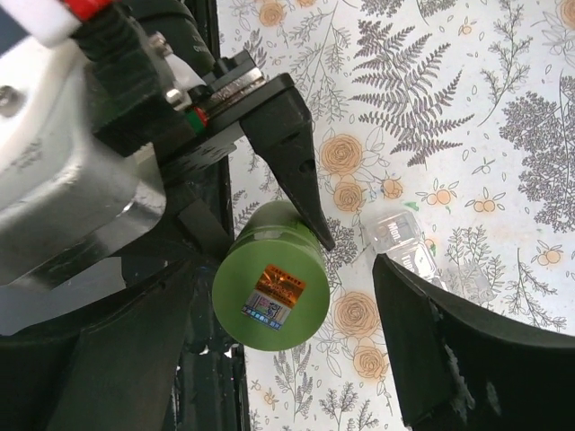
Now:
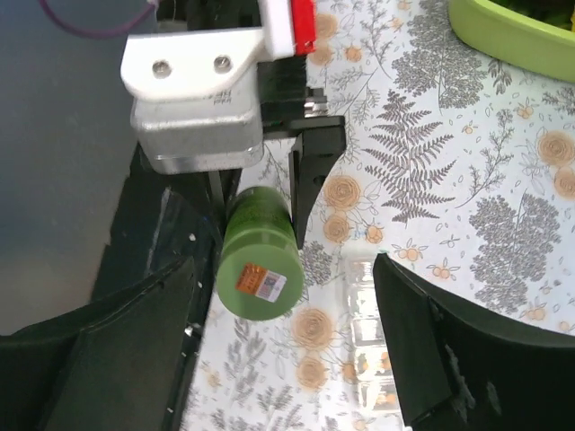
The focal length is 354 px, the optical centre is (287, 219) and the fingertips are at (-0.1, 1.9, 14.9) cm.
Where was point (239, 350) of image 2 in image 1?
[285, 359]
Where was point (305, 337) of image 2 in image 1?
[350, 325]
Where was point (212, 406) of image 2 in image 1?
[275, 424]
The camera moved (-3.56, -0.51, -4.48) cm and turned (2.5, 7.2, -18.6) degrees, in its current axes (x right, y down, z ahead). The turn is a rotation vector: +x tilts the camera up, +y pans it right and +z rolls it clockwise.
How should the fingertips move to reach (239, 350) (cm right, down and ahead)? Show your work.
Match in image 1: (285, 359)
Lens distortion: small
Corrected for the turn = (285, 359) rotated by (-2.5, -7.2, 18.6) degrees = (192, 364)
Shift in x = 192 - 239 = -47 px
Pixels from centre = 192 - 287 = -95 px
Depth = (focal length * move right - pixels from centre * move ahead) / shift = (354 * (-3.56) - (-95) * (-4.48)) / (-47) = (-1260.24 - 425.6) / (-47) = -1685.84 / (-47) = 35.9 cm
Right of the camera = (x - centre x) * depth / focal length = (239 - 287) * 35.9 / 354 = -4.9 cm
Down from the camera = (y - centre y) * depth / focal length = (350 - 219) * 35.9 / 354 = 13.3 cm
From the fingertips = (right, down, depth) - fingertips = (-4.9, 13.3, 35.9) - (-0.1, 1.9, 14.9) = (-4.8, 11.4, 21.0) cm
Between the fingers? no
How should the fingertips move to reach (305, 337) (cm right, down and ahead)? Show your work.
Match in image 1: (350, 325)
Lens distortion: small
Corrected for the turn = (350, 325) rotated by (-2.5, -7.2, 18.6) degrees = (267, 348)
Shift in x = 267 - 305 = -38 px
Pixels from centre = 267 - 287 = -20 px
Depth = (focal length * move right - pixels from centre * move ahead) / shift = (354 * (-3.56) - (-20) * (-4.48)) / (-38) = (-1260.24 - 89.6) / (-38) = -1349.84 / (-38) = 35.5 cm
Right of the camera = (x - centre x) * depth / focal length = (305 - 287) * 35.5 / 354 = 1.8 cm
Down from the camera = (y - centre y) * depth / focal length = (337 - 219) * 35.5 / 354 = 11.8 cm
From the fingertips = (right, down, depth) - fingertips = (1.8, 11.8, 35.5) - (-0.1, 1.9, 14.9) = (1.9, 9.9, 20.6) cm
Between the fingers? no
